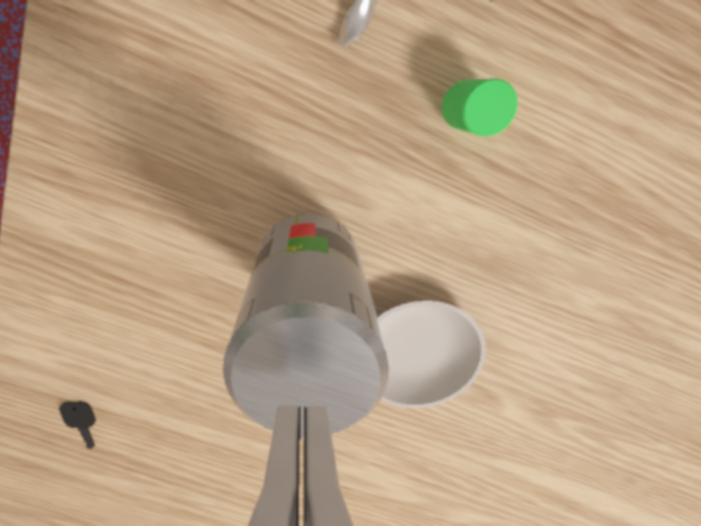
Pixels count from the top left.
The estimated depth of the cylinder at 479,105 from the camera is 205 millimeters.
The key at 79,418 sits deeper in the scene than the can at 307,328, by 155 millimeters.
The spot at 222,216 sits 252 millimeters from the camera.
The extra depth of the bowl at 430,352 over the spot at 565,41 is 70 millimeters.
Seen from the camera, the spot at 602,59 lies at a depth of 238 millimeters.
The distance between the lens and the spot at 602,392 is 333 millimeters.
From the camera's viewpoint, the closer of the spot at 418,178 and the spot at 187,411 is the spot at 418,178.
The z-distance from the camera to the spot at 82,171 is 233 millimeters.
